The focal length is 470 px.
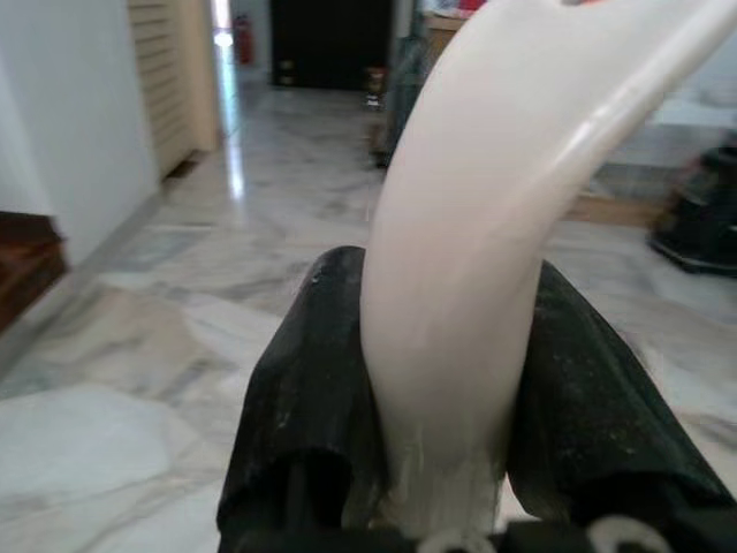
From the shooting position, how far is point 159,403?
0.986 meters

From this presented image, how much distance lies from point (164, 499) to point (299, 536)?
0.896 m

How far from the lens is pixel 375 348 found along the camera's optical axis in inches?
2.49

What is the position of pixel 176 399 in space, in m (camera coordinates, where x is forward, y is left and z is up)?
(0.997, 0.409, -0.274)

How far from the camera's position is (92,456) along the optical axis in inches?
34.63

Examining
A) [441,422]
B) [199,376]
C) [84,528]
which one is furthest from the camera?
[199,376]

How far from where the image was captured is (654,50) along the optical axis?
69 mm

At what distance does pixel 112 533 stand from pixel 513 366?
3.107ft

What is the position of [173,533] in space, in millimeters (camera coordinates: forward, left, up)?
(777, 325, -440)

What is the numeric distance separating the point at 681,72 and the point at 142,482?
989 millimetres

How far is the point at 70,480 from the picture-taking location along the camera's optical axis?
84.4cm

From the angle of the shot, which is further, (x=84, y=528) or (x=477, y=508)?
(x=84, y=528)

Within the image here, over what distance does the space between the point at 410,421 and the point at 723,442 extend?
1191 millimetres

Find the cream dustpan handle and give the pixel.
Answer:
[485, 230]

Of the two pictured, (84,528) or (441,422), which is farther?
(84,528)

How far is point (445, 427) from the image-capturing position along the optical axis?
0.204ft

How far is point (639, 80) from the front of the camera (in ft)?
0.232

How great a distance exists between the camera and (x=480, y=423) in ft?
0.206
